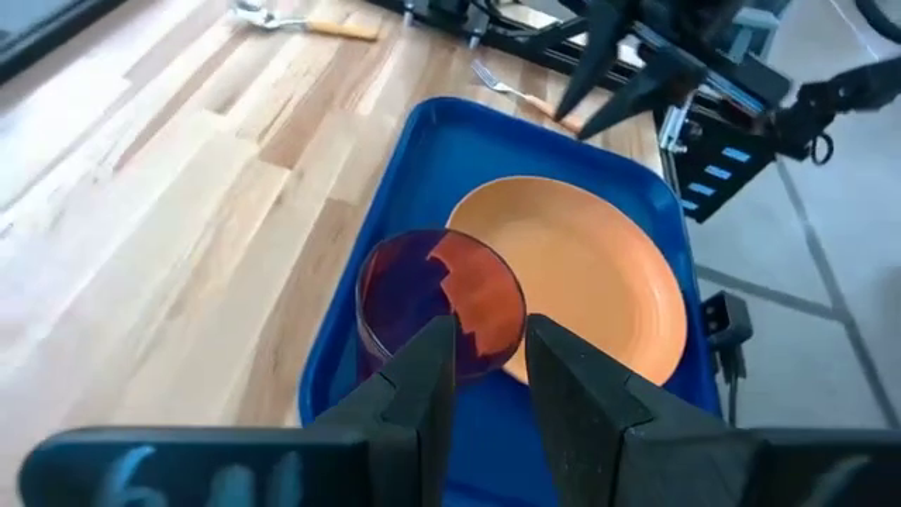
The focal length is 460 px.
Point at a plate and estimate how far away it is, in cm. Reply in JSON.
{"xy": [583, 258], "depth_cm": 50.6}
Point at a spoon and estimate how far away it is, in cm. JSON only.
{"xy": [273, 23], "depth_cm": 60.1}
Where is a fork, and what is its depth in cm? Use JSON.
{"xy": [496, 86], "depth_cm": 66.2}
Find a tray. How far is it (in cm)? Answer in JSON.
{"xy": [468, 145], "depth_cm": 57.0}
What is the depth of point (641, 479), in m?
0.055
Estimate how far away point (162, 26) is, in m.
0.544
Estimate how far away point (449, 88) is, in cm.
62.9
